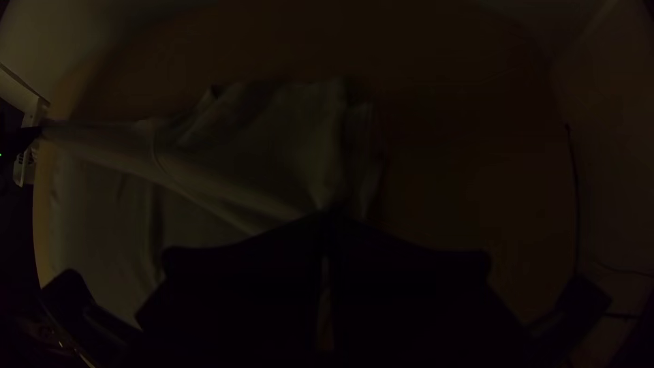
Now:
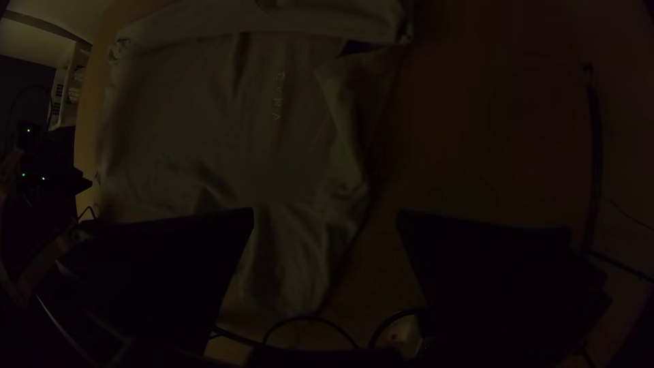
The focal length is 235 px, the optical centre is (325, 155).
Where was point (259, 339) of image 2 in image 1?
out of view
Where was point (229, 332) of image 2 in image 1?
out of view
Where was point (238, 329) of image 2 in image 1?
out of view
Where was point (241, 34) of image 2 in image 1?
[152, 214]
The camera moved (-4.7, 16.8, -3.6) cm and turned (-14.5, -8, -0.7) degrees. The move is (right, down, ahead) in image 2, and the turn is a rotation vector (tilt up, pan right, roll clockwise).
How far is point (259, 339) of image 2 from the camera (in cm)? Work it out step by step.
Match in image 1: out of view, so can't triangulate
Depth by eye ≈ 26.1 cm
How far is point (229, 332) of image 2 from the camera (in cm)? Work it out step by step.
Match in image 1: out of view, so can't triangulate
Depth by eye ≈ 27.3 cm
